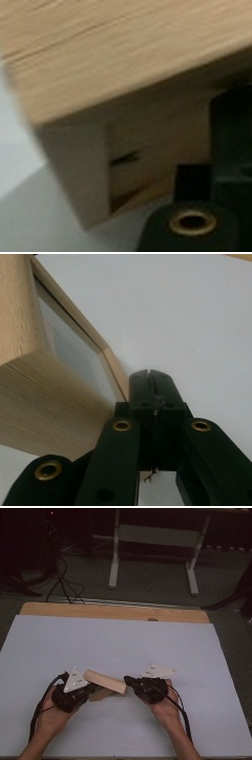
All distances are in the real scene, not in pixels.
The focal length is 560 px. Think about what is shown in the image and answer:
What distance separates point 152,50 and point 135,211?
0.102 m

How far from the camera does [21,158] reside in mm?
198

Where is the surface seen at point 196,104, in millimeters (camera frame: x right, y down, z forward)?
(12, -4, 91)

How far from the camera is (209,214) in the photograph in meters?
0.073

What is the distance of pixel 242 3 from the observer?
0.081 meters

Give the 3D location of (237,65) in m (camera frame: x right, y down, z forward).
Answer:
(0.017, -0.009, 0.081)

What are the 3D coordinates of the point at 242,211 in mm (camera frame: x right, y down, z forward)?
(16, 12, 77)

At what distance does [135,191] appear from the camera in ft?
0.541

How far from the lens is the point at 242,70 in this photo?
0.084 metres

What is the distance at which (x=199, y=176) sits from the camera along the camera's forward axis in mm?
94

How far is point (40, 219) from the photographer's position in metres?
0.183

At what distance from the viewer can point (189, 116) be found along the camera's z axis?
97mm

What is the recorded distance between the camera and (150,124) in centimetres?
9.1
